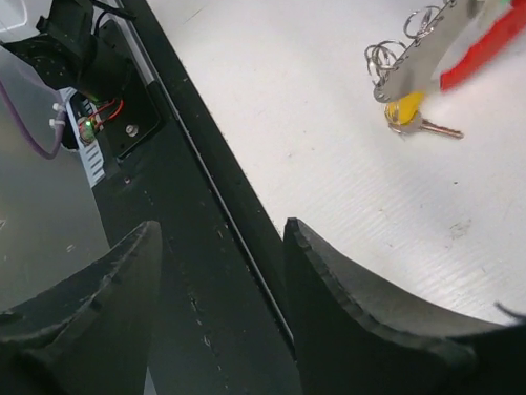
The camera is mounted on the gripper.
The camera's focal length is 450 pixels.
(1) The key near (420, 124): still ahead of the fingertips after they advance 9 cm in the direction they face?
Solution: Yep
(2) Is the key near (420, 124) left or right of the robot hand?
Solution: Right
